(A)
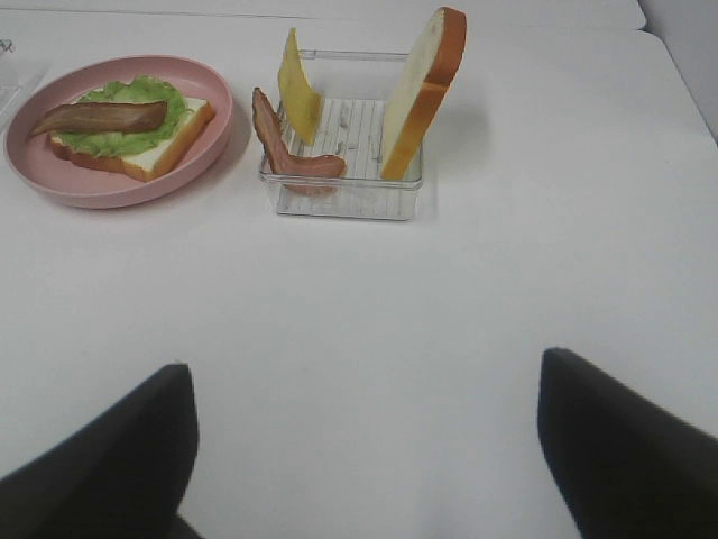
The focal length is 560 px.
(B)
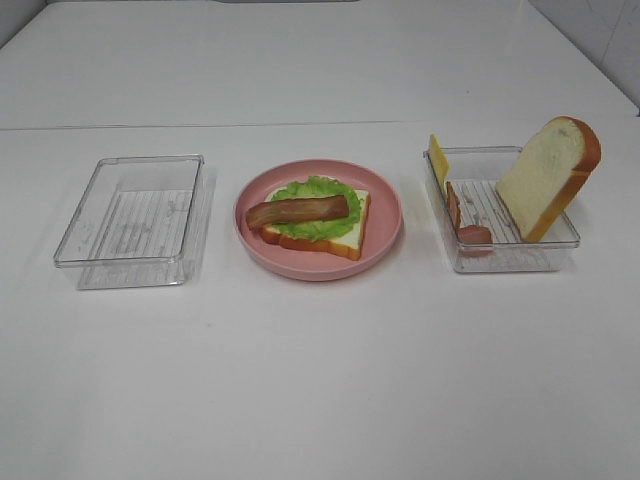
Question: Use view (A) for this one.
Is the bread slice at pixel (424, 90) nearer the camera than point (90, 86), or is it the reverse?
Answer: bread slice at pixel (424, 90)

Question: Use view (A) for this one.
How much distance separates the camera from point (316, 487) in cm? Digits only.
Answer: 34

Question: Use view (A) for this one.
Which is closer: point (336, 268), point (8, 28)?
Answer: point (336, 268)

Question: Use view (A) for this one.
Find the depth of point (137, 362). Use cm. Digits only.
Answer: 39

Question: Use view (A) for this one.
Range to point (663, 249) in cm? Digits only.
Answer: 45

